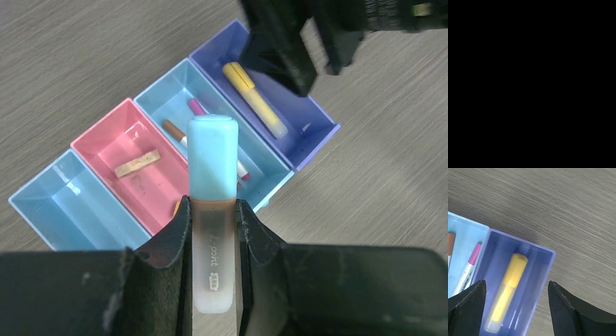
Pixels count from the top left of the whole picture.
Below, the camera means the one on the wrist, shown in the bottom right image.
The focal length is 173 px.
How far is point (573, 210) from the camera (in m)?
0.250
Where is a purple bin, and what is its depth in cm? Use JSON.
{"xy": [541, 272], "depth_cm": 20.4}
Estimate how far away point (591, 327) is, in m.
0.062
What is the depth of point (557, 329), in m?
0.114
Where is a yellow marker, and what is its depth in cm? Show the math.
Position in the image: (507, 292)
Edges: (489, 332), (521, 254)
Span in the image = √((521 - 489)² + (332 - 254)²) = 84 px
True span ≈ 12.0 cm
Depth = focal length × true span / span in the image = 173 × 12.0 / 84 = 24.7 cm
